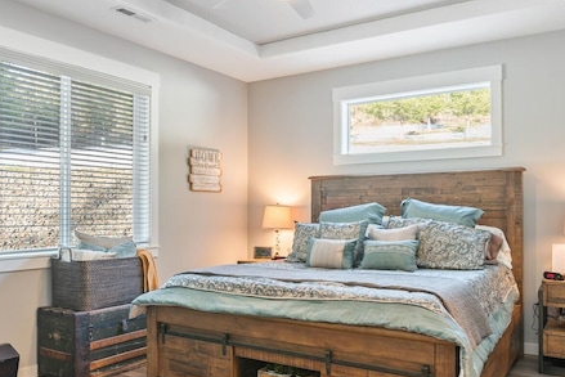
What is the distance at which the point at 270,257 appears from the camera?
5.13 meters

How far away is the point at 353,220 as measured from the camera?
4.24m

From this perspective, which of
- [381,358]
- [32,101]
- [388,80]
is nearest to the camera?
[381,358]

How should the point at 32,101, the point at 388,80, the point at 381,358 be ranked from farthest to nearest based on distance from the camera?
the point at 388,80 > the point at 32,101 > the point at 381,358

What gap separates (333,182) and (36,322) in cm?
285

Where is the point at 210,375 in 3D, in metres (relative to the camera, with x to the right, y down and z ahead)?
(-0.42, 1.10, 2.85)

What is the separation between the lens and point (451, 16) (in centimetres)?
387

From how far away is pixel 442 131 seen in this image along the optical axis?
4.59 meters

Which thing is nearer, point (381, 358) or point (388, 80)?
point (381, 358)

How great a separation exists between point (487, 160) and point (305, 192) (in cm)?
183

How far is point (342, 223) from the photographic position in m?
4.10

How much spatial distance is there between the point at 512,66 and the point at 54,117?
3.70 metres

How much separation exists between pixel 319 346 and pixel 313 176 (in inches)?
109

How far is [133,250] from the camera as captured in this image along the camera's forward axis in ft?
12.9

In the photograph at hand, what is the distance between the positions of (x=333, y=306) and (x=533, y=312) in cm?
237

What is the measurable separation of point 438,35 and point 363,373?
9.71ft

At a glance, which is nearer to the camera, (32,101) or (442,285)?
(442,285)

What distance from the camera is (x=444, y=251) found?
3.47 meters

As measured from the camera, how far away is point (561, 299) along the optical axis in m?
3.36

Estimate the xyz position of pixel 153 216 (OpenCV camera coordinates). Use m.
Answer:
(-1.16, 0.26, 4.49)

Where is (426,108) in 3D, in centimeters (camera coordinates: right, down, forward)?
(136, -75, 467)

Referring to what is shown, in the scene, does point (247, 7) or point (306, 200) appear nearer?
point (247, 7)

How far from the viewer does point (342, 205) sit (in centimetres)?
480
